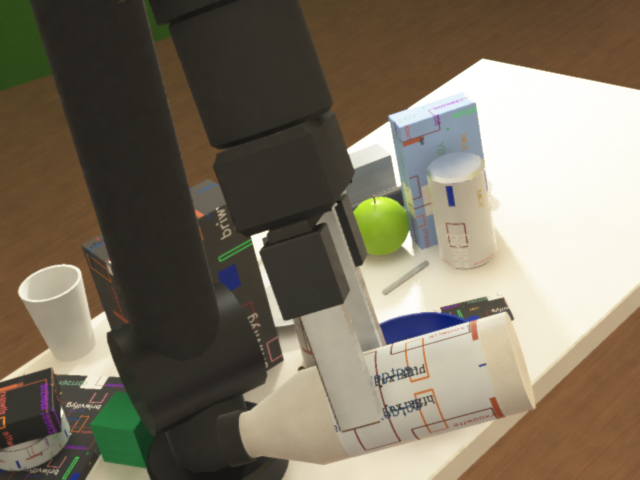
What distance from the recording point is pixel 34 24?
464.0cm

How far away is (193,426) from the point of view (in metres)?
1.111

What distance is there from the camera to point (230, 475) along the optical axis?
3.709 ft

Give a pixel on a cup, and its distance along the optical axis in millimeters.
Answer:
(61, 311), 1356 millimeters

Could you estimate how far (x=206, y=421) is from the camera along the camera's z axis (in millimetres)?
1110

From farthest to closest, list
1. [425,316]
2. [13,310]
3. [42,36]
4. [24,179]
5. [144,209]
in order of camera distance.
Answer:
1. [24,179]
2. [13,310]
3. [425,316]
4. [144,209]
5. [42,36]

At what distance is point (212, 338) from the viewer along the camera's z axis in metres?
1.074

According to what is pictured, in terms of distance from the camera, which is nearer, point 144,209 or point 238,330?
point 144,209

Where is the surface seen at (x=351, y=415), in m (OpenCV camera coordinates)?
(0.016, 0.091, 0.633)

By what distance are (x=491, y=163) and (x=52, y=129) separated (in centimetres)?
296.5

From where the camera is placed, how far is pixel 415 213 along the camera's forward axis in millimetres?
1426

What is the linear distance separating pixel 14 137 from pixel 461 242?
3206 millimetres

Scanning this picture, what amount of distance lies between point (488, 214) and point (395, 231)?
0.115 metres

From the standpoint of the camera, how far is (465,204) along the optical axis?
135.0 cm

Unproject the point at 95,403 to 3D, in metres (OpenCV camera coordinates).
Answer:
(-0.241, 0.175, 1.306)

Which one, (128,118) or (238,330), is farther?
(238,330)

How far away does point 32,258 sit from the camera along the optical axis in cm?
355.2

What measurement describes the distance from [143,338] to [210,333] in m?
0.058

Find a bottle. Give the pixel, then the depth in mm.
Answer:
[407,393], 640 mm
